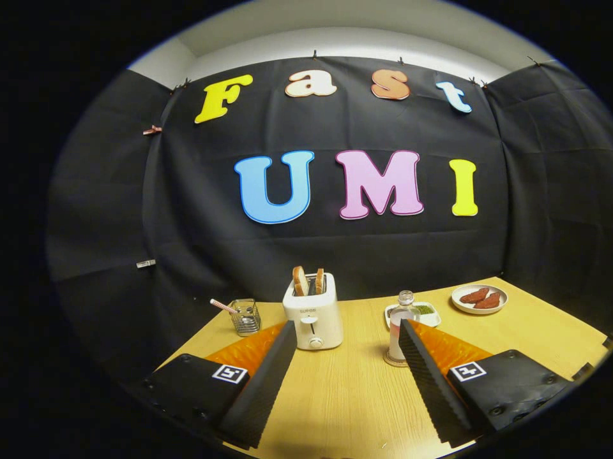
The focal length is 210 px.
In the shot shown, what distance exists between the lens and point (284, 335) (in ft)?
0.388

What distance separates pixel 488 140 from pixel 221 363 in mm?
1340

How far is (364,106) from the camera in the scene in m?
0.709

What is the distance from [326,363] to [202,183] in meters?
0.798

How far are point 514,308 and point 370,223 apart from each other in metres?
0.642

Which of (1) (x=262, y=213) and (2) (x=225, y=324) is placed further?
(1) (x=262, y=213)

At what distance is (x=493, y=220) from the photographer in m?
0.747

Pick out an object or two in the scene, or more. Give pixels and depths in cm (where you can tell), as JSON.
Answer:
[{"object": "round coaster", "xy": [391, 362], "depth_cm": 31.6}, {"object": "white toaster", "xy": [313, 315], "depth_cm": 40.0}, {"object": "clear cup", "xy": [246, 317]}, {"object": "clear glass bottle", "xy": [404, 310]}, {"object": "wooden table", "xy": [345, 395]}, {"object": "plate", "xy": [479, 299], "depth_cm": 46.5}]

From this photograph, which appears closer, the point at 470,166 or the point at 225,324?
the point at 225,324

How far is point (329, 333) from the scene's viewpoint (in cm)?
40.7

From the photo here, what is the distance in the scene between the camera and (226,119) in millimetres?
726

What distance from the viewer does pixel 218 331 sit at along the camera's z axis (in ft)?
1.728

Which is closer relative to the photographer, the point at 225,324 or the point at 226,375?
the point at 226,375

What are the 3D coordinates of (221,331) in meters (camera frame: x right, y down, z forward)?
(-0.281, 0.344, 0.532)

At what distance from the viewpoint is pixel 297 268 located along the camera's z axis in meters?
0.519

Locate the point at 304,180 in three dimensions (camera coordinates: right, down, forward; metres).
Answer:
(-0.011, -0.201, 0.736)

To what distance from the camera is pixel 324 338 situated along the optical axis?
0.405 m

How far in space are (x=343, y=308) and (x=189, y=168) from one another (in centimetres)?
85.2
